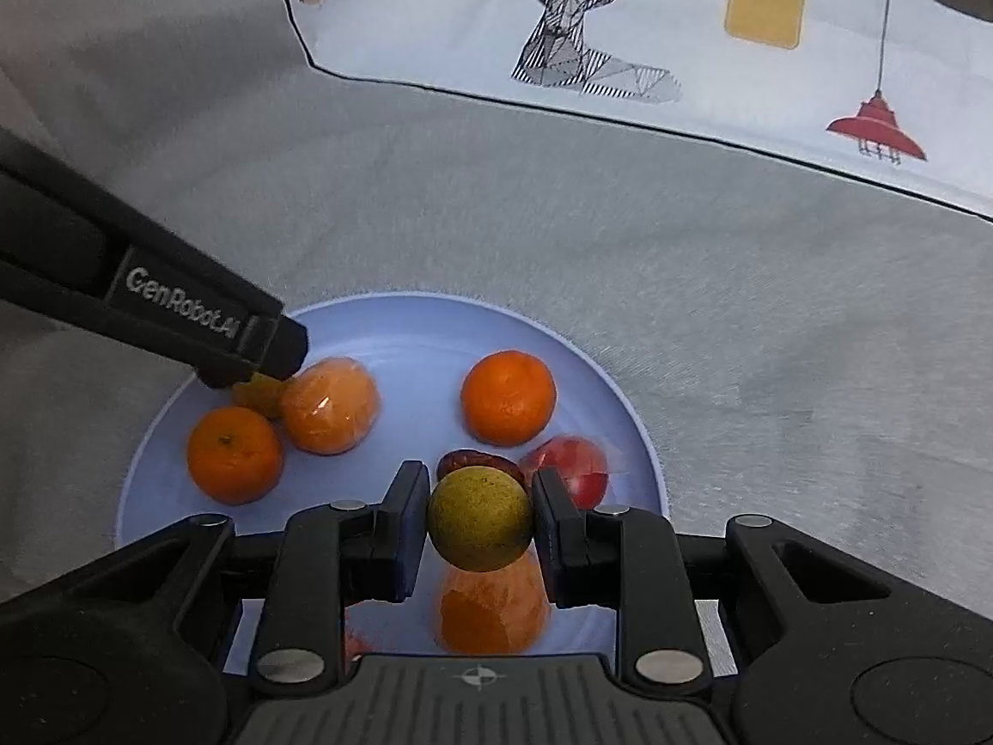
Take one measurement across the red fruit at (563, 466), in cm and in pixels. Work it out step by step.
Real size ≈ 3.2 cm
Opposite edges: (527, 453), (608, 483)
Size in pixels = √((608 - 527)² + (483 - 453)²) = 86 px
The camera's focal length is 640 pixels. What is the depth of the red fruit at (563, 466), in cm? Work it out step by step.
Depth = focal length × real size / size in pixels = 640 × 3.2 / 86 = 23.8 cm
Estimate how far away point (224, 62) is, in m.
0.38
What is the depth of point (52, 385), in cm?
27.4
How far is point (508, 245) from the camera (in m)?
0.33
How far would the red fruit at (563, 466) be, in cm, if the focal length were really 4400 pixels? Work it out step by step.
Depth = focal length × real size / size in pixels = 4400 × 3.2 / 86 = 163.7 cm
